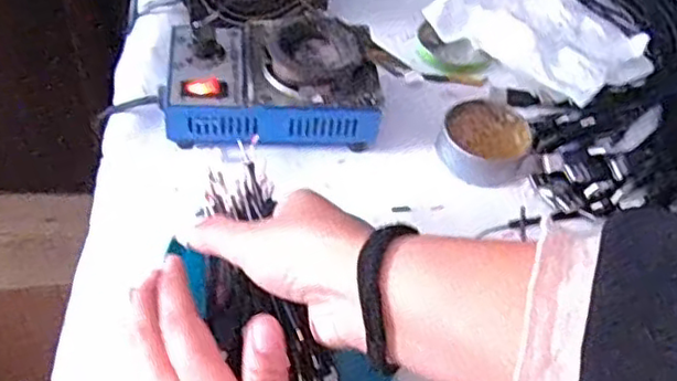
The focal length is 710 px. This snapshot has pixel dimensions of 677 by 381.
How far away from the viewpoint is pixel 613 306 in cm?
24.2

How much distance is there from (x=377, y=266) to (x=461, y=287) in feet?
0.12

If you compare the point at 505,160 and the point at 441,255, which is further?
the point at 505,160

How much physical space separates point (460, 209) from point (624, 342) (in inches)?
10.41

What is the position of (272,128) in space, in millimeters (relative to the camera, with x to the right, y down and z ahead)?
(-46, -43, 499)

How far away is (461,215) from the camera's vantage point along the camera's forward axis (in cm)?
49.7

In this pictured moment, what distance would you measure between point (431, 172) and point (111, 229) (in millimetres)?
228

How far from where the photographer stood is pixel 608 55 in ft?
2.07

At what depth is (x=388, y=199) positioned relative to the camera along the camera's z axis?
50.0 cm

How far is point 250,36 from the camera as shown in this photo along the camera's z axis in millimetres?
534

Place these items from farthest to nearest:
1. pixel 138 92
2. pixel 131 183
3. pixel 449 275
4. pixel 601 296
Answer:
pixel 138 92
pixel 131 183
pixel 449 275
pixel 601 296

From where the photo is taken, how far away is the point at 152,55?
0.56 m

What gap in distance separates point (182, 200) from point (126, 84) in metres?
0.12

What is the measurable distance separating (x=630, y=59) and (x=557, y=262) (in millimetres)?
430

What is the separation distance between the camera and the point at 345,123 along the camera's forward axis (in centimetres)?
50.9

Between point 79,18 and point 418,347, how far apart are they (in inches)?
26.62

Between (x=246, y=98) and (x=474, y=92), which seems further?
(x=474, y=92)

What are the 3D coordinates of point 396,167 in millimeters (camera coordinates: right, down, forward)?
(42, -17, 522)

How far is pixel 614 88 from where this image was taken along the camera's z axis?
0.58m

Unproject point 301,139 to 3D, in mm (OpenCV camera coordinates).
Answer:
(-27, -36, 508)

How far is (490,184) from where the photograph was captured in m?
0.51

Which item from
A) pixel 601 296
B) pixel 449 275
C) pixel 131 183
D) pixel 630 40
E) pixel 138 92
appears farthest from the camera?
pixel 630 40
